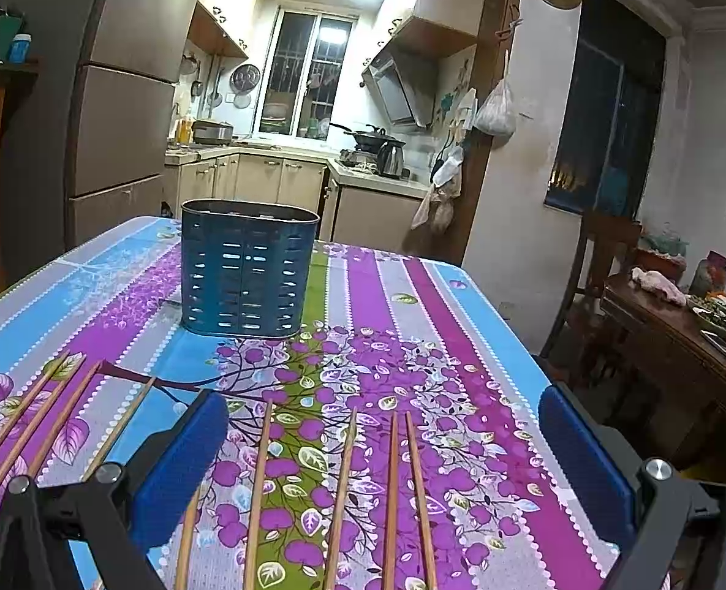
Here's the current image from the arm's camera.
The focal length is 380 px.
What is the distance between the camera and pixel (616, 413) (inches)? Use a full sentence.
Pixel (616, 413) sits 57.8 in from the camera.
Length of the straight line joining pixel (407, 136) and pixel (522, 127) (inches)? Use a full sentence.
The real-world distance between pixel (407, 136) and pixel (522, 127) is approximately 54.8 in.
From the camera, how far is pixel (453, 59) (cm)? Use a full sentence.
Relative to the camera, pixel (453, 59) sits at a depth of 193.2 cm.
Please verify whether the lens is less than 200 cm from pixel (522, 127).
Yes
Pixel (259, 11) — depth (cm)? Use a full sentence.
Pixel (259, 11) lies at roughly 276.0 cm from the camera.
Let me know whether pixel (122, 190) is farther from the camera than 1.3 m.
No
